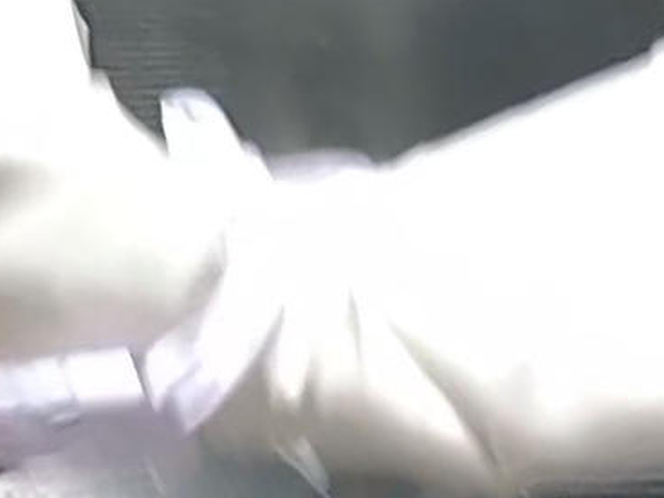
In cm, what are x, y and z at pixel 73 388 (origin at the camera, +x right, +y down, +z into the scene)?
(-8.1, 4.4, 34.6)

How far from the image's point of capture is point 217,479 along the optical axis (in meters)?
0.714

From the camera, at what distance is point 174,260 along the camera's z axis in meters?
0.354

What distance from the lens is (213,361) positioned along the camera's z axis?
361 millimetres

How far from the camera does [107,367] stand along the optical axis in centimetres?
34.3

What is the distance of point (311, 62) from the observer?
94.6 centimetres

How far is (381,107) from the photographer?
931 mm

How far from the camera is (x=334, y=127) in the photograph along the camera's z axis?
0.892 meters

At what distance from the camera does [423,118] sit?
935mm

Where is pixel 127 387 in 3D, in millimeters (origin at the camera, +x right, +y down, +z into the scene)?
(-64, 43, 345)

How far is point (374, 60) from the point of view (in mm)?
964
